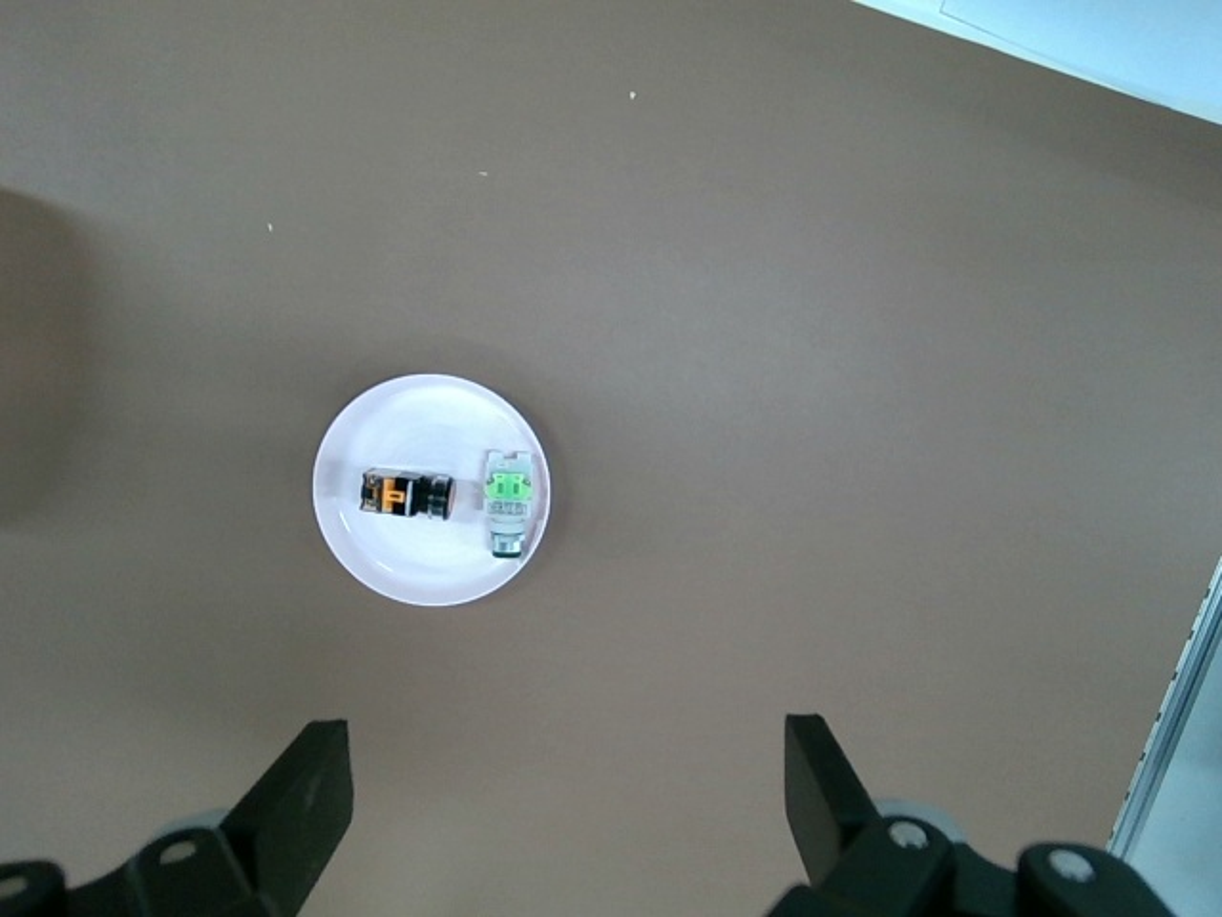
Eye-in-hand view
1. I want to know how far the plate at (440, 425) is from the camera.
0.582m
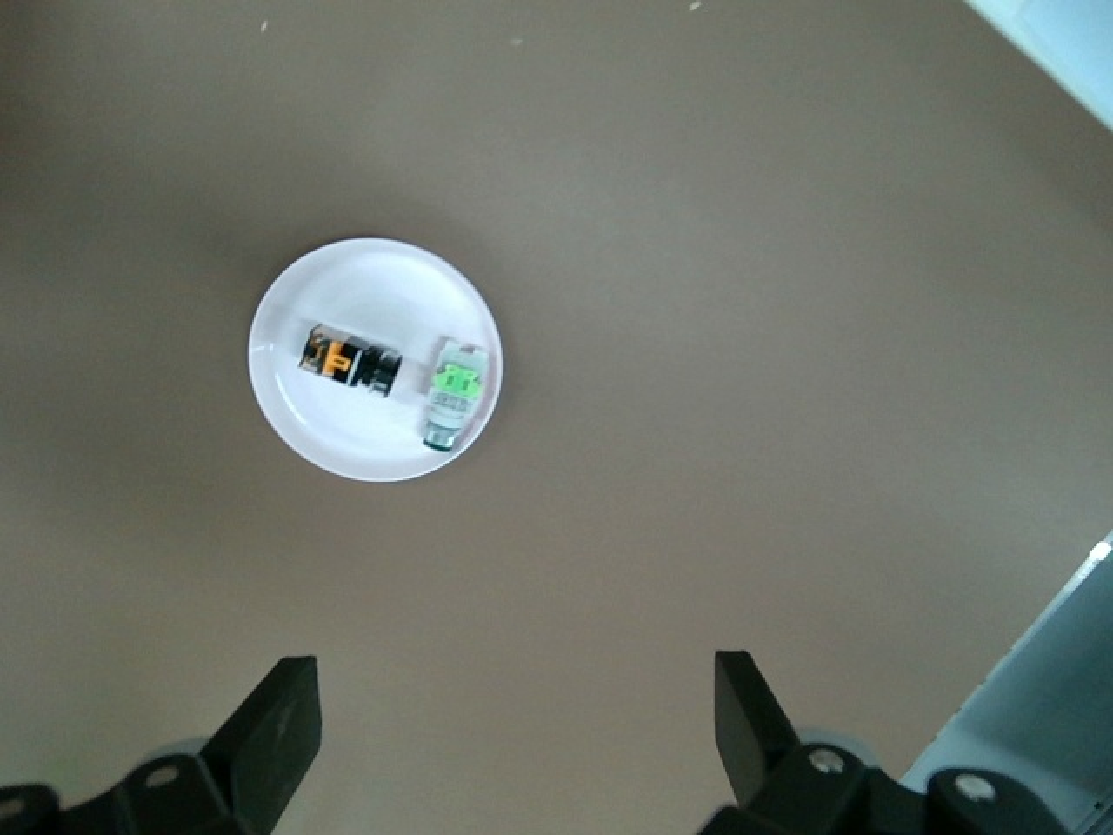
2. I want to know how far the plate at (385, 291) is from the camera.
0.495m
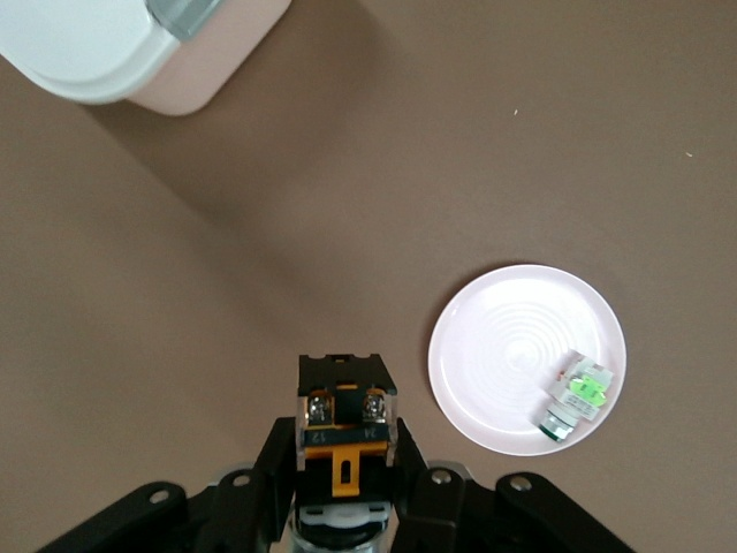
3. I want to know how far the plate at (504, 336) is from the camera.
0.432m
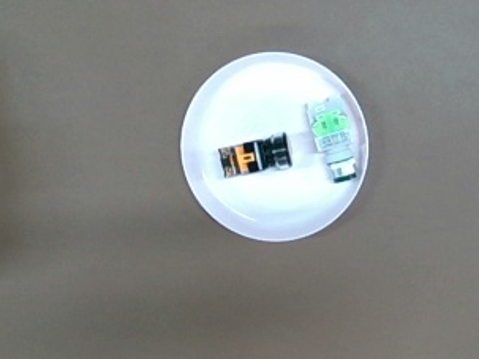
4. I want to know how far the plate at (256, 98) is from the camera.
0.603m
